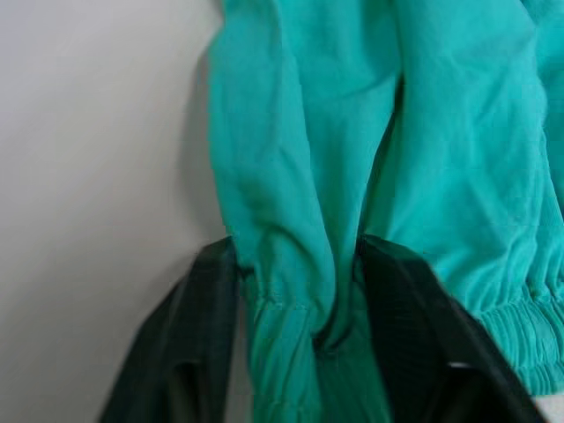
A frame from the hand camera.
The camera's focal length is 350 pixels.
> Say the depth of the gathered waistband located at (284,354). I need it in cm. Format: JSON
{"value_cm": 8.0}
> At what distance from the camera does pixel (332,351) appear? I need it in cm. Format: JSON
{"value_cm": 9.0}
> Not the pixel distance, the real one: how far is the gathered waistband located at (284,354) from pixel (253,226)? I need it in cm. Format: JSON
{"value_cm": 3.2}
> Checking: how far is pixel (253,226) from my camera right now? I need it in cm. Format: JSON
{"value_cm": 9.0}
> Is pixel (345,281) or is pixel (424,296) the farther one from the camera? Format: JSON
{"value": "pixel (345,281)"}
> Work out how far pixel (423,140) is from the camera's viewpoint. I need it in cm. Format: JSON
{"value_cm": 9.8}
